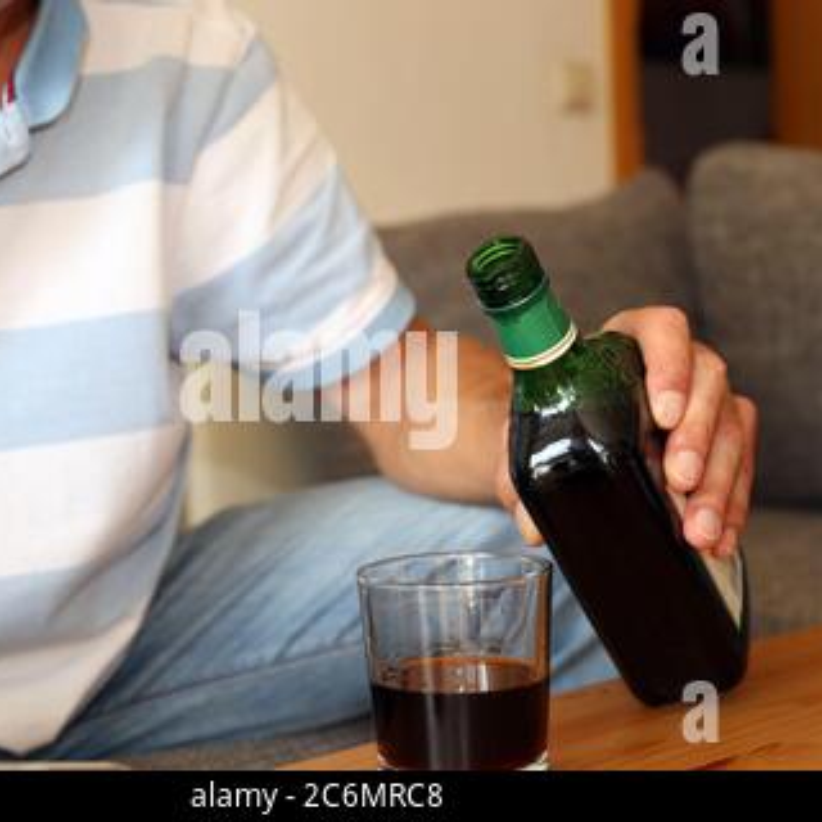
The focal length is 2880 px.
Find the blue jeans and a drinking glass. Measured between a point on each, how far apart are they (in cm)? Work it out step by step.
Blue jeans: at (245, 633), depth ≈ 183.6 cm
Drinking glass: at (458, 661), depth ≈ 135.1 cm
Gap across the image ≈ 11.5 cm
Depth gap = 183.6 − 135.1 = 48.5 cm
Straight-line distance = √(gap across the image² + depth gap²) = √(11.5² + 48.5²) = 49.8 cm
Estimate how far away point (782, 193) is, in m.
2.58
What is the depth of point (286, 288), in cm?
182.9
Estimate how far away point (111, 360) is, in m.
1.74
